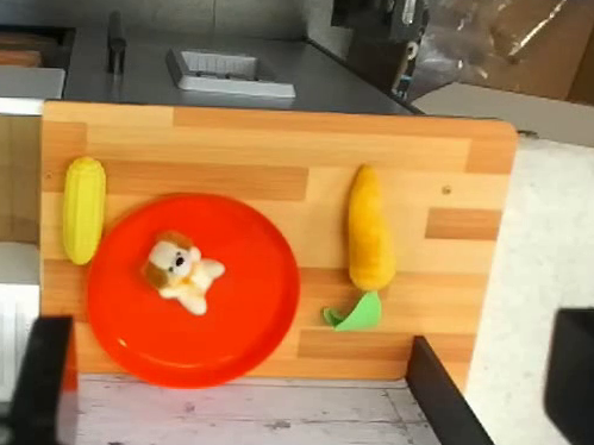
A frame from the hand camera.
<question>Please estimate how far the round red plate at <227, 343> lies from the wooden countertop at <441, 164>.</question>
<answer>It comes to 0.228 meters.</answer>
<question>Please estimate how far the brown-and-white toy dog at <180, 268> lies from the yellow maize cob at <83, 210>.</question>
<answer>It comes to 0.089 meters.</answer>
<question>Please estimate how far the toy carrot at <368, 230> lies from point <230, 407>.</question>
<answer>It comes to 0.182 meters.</answer>
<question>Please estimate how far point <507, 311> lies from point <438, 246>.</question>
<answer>It comes to 0.711 meters.</answer>
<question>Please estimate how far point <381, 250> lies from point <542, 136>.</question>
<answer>It comes to 0.405 meters.</answer>
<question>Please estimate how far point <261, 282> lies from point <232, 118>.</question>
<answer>It comes to 0.137 meters.</answer>
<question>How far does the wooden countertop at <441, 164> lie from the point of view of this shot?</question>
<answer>That's 0.736 meters.</answer>
